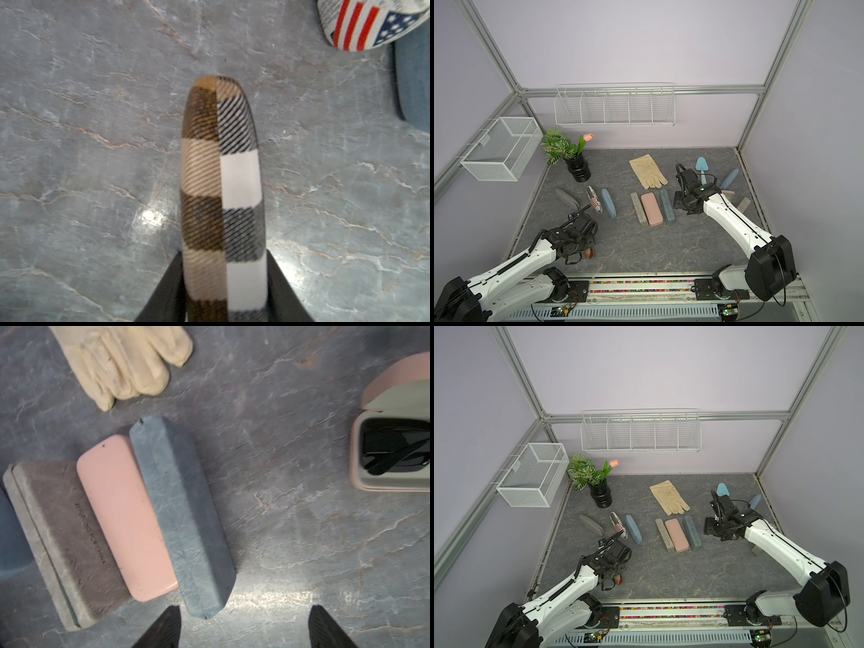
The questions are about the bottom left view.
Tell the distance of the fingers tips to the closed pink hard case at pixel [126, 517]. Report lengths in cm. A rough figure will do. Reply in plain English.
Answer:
Distance from the fingertips to the closed pink hard case at pixel [126, 517]: 17 cm.
